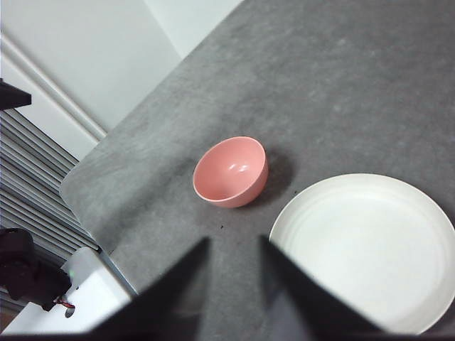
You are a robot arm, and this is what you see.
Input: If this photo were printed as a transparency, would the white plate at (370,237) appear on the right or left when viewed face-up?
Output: right
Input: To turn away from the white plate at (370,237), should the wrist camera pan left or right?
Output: left
